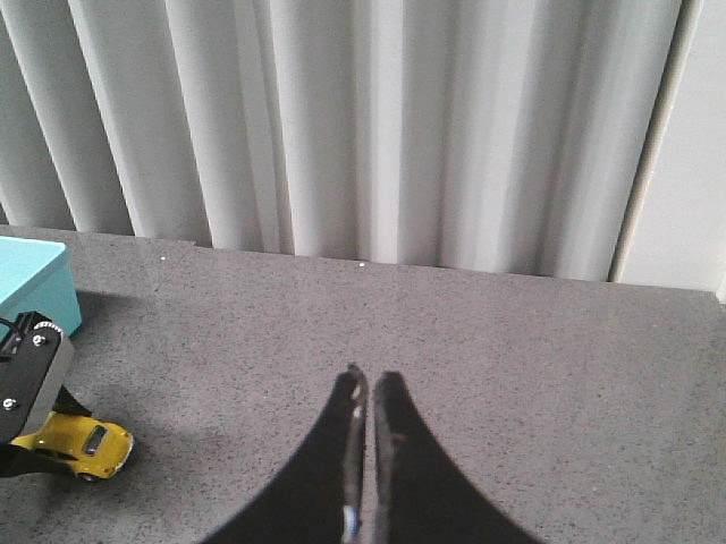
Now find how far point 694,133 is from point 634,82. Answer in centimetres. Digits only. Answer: 8.3
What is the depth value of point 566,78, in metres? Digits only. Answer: 0.604
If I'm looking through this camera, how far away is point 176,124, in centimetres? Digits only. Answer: 75.0
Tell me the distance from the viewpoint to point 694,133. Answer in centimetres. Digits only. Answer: 57.9
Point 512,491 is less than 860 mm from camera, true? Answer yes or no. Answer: yes
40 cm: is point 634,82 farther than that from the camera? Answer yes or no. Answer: yes
